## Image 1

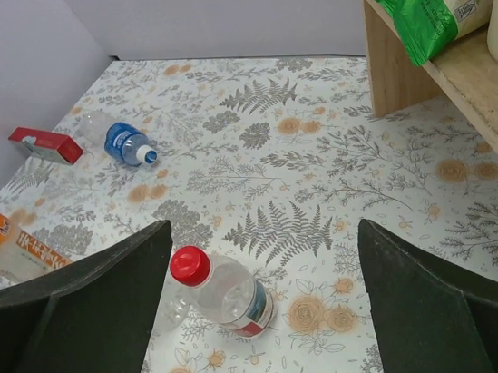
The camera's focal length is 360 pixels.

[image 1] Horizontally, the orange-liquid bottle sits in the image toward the left.
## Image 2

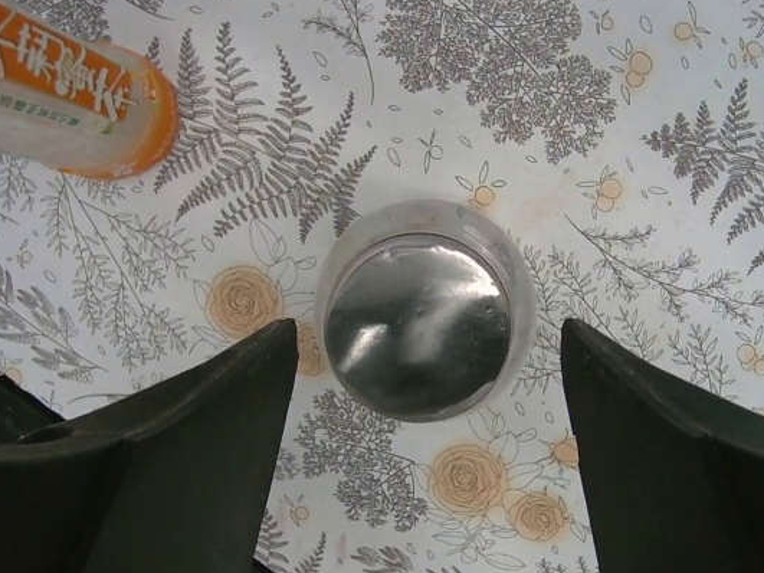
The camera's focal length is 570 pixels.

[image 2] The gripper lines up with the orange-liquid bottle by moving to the left.
